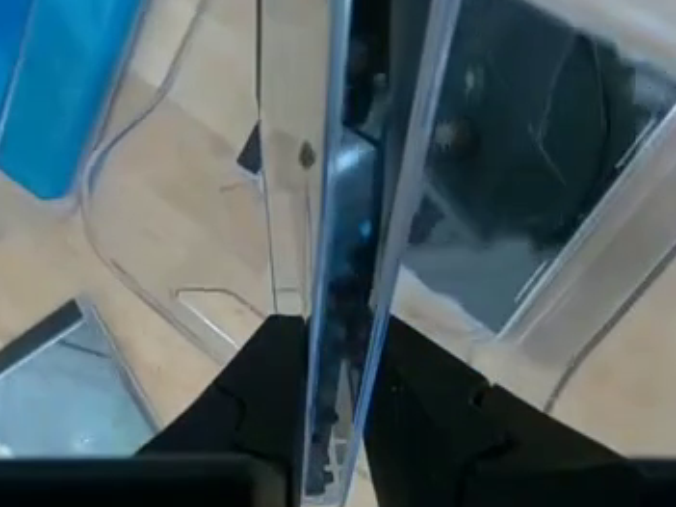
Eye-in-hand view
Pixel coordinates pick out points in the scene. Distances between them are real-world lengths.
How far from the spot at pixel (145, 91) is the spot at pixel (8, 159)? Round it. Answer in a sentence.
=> Measured point to point, the spot at pixel (8, 159) and the spot at pixel (145, 91) are 9 centimetres apart.
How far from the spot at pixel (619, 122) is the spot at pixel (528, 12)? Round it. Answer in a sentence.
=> Measured point to point, the spot at pixel (528, 12) and the spot at pixel (619, 122) are 6 centimetres apart.
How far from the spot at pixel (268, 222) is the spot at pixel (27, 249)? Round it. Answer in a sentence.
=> Measured point to point, the spot at pixel (27, 249) and the spot at pixel (268, 222) are 16 centimetres apart.
